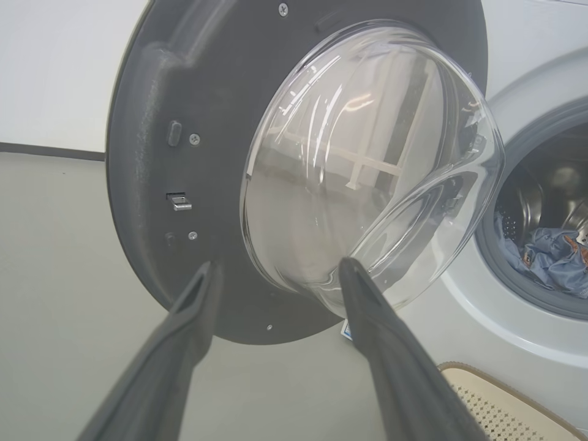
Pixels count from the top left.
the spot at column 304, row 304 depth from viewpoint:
14.9 in
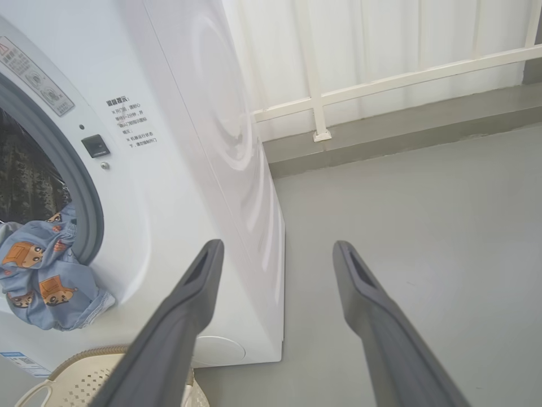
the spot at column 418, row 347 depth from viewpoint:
2.5 in
